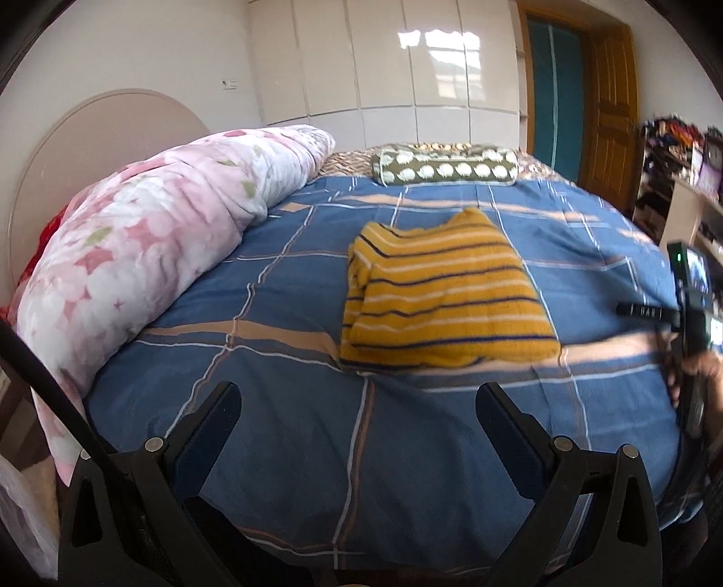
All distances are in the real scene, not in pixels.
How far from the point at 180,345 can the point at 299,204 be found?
44.1 centimetres

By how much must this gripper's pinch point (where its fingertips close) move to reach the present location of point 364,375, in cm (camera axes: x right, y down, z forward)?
(0.4, 3.2, 12.0)

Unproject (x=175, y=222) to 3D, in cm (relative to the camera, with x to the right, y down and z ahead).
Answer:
(-27.5, -12.0, 33.5)

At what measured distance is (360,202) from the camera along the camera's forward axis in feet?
1.92

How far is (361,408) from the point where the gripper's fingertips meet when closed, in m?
0.11

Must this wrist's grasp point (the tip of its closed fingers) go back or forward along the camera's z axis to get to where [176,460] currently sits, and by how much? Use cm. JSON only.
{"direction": "back", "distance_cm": 7.4}

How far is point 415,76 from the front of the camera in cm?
151.2

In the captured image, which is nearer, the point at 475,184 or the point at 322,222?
the point at 322,222

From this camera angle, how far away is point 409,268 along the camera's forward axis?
295 millimetres

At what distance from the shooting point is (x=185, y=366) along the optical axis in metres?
0.27

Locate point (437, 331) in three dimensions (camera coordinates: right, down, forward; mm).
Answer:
(67, 25, 234)

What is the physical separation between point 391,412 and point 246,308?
239 mm

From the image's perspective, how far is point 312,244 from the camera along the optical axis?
0.48 m

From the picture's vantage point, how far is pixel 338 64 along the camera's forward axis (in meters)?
1.51

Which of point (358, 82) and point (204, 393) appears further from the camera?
point (358, 82)

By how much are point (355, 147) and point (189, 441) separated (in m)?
2.30

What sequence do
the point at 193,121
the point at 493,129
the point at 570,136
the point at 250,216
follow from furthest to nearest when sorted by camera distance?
1. the point at 570,136
2. the point at 493,129
3. the point at 193,121
4. the point at 250,216

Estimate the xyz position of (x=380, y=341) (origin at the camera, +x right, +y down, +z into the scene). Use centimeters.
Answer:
(1.8, 3.4, 24.3)

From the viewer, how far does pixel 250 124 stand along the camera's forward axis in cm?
175.1

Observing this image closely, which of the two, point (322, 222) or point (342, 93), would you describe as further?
point (342, 93)

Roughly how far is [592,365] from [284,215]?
622 millimetres

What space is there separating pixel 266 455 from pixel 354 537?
0.09 meters

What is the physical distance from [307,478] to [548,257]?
0.45 m

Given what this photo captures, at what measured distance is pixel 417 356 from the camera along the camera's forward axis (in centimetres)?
24.3

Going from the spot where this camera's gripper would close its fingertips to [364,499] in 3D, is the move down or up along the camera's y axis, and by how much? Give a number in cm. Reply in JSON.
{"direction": "down", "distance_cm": 10.6}

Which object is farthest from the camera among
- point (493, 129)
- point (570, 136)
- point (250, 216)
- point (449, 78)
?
point (570, 136)

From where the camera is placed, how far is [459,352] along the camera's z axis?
22.9 centimetres
